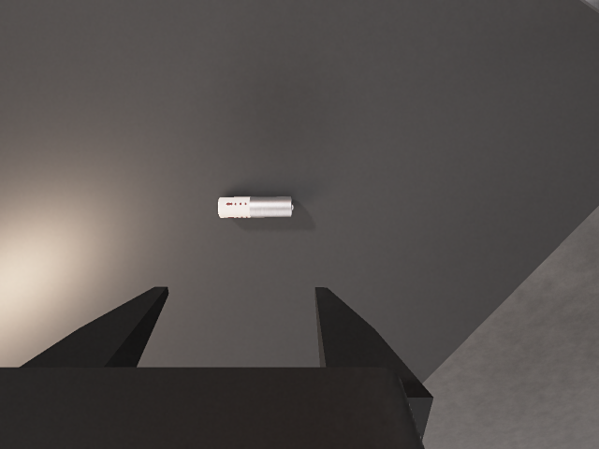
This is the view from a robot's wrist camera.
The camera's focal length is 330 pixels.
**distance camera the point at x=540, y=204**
about 0.243 meters

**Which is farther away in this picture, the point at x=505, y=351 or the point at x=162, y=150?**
the point at x=505, y=351

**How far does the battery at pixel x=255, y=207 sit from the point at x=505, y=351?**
about 1.781 meters

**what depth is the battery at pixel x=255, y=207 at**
about 0.226 meters

